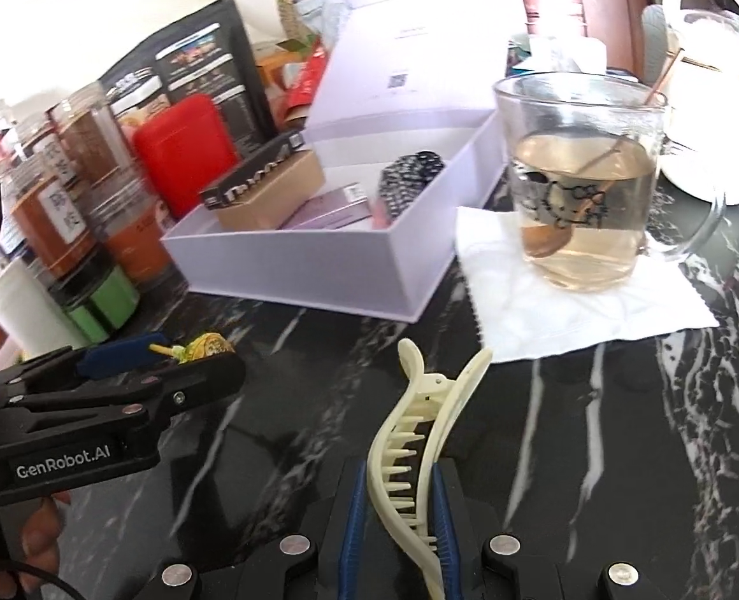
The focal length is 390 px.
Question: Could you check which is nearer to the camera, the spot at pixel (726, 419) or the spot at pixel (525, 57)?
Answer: the spot at pixel (726, 419)

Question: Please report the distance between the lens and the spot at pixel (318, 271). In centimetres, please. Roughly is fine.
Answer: 23 cm

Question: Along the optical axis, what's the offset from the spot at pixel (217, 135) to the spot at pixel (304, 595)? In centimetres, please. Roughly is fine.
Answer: -32 cm

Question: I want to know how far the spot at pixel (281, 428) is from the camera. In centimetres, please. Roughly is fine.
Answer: 19 cm

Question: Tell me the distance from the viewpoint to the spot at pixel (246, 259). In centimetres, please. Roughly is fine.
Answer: 25 cm

